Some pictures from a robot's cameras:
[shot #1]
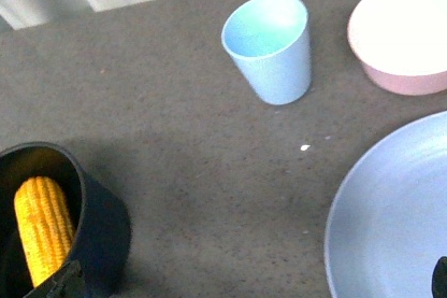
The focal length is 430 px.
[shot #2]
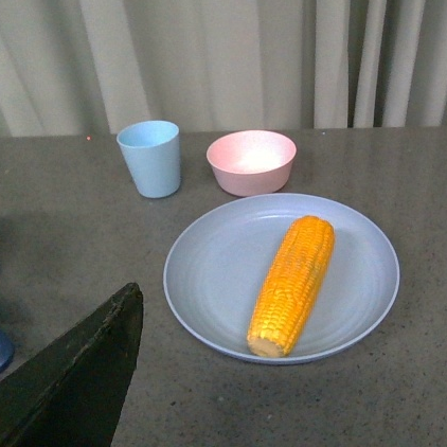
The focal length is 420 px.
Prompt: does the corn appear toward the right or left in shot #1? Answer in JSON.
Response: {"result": "left"}

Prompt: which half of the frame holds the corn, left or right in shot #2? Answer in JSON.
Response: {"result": "right"}

